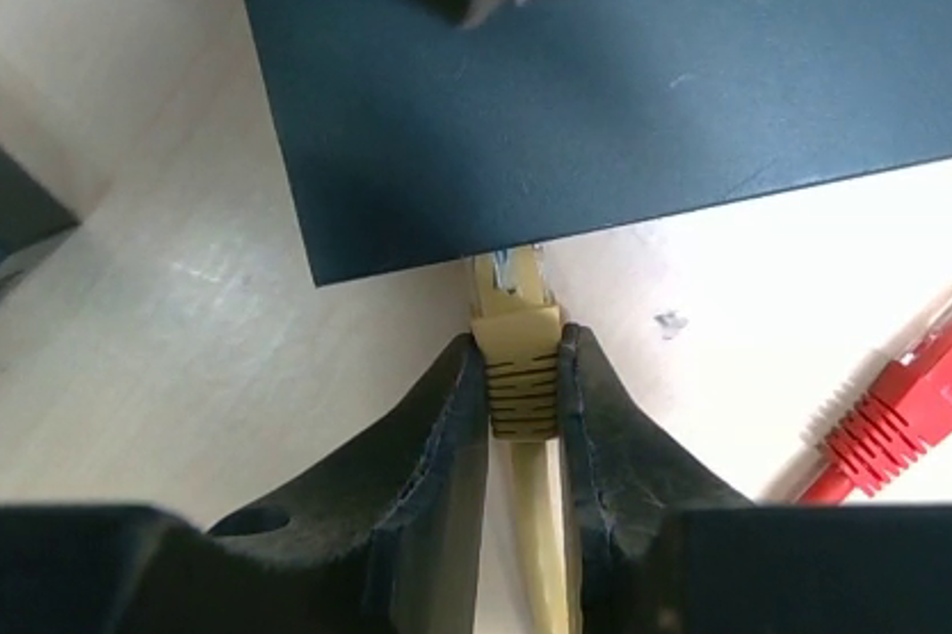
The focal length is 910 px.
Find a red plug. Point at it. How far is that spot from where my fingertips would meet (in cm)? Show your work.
Where the fingertips would meet: at (525, 349), depth ≈ 14.9 cm
Red plug: at (909, 409), depth ≈ 15.1 cm
Forward = object depth - fingertip depth = 15.1 - 14.9 = 0.2 cm
Right of the fingertips ≈ 6.5 cm
Down from the fingertips ≈ 1.1 cm
Distance = √(forward² + right² + down²) = √(0.2² + 6.5² + 1.1²) = 6.6 cm
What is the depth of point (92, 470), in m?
0.143
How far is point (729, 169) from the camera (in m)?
0.120
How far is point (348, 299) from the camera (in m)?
0.145
